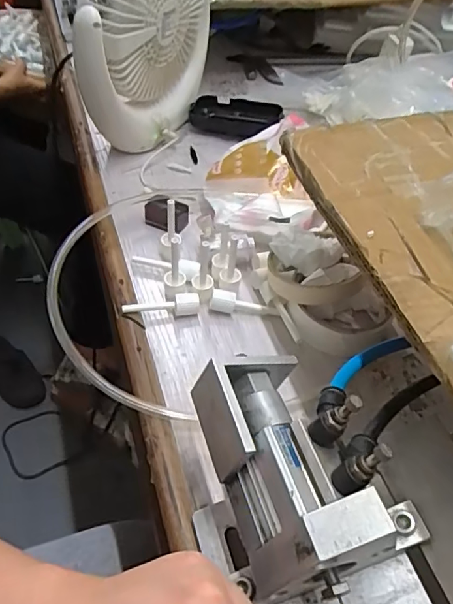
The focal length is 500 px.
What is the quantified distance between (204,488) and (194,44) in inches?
19.38

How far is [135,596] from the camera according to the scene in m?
0.199

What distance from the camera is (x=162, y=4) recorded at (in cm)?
49.5

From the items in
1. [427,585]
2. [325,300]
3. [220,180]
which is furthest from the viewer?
[220,180]

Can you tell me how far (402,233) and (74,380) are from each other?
0.942m

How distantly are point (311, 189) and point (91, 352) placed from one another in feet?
2.878

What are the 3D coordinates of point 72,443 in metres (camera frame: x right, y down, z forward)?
(-0.334, 0.306, 1.083)

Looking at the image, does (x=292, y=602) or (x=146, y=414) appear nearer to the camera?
(x=292, y=602)

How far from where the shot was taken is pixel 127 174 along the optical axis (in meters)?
0.570

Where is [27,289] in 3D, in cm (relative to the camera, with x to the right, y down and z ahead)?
(-54.5, -3.4, 135.5)

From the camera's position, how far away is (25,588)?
0.211m

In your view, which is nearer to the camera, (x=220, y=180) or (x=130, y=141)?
(x=220, y=180)

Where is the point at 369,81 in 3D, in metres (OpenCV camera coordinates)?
(0.168, -0.260, 0.601)

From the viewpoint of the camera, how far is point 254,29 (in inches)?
31.54

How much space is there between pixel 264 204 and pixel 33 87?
2.200 ft

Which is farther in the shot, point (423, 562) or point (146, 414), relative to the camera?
point (146, 414)

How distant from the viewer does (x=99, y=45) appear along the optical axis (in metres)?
0.479

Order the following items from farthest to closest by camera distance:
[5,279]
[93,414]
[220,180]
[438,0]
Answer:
[5,279] > [93,414] > [438,0] > [220,180]

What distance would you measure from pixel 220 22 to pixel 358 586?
2.323 feet

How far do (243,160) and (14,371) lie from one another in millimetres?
911

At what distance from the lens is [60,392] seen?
3.700ft

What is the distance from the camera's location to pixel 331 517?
0.752 ft

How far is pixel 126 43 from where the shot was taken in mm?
483
